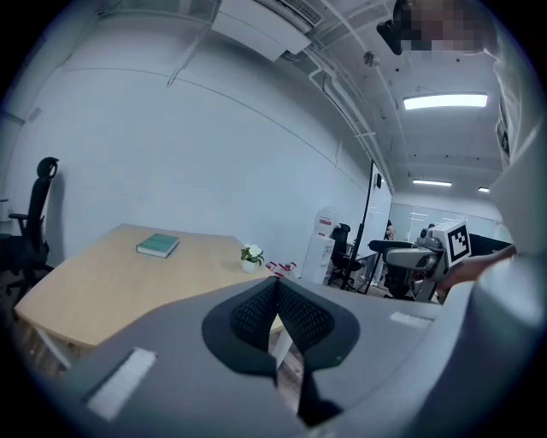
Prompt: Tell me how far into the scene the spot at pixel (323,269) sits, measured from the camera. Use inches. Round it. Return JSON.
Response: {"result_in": 74}

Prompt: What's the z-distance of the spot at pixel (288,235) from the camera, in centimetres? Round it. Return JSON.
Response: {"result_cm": 169}

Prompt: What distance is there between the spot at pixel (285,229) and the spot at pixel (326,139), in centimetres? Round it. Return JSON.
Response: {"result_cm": 163}

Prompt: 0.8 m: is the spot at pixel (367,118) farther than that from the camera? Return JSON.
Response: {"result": true}

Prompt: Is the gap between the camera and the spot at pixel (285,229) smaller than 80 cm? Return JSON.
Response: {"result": false}

